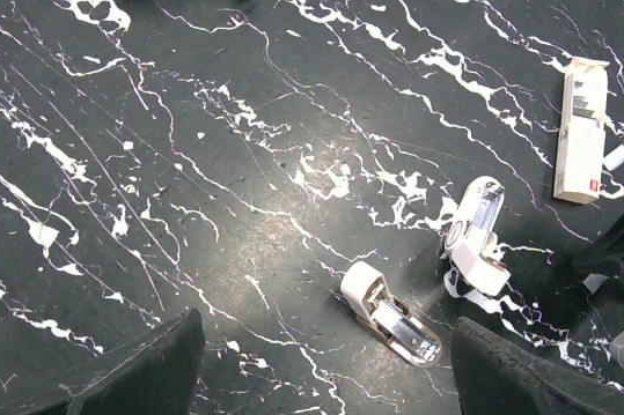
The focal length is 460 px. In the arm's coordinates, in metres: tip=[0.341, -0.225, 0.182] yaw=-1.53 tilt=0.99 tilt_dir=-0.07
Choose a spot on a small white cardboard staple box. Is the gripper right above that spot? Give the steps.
Small white cardboard staple box: pixel (586, 76)
Going straight down, the gripper lands at: (286, 323)
Error right in the image ≈ 0.230 m
Error up in the image ≈ 0.193 m
Image right, in the arm's axes = (cos(yaw), sin(yaw)) = (cos(-1.53), sin(-1.53)) = (0.041, -0.999)
Image up, in the arm's axes = (-sin(yaw), cos(yaw)) = (0.999, 0.041)
Move = error right × image right + error up × image up = 0.230 × (0.041, -0.999) + 0.193 × (0.999, 0.041) = (0.202, -0.222) m
Goal = tip + move = (0.341, -0.225) + (0.202, -0.222) = (0.543, -0.447) m
Distance to move = √(0.202² + (-0.222)²) = 0.300 m
Lined up (within 0.02 m)? 0.300 ≥ 0.02, so no
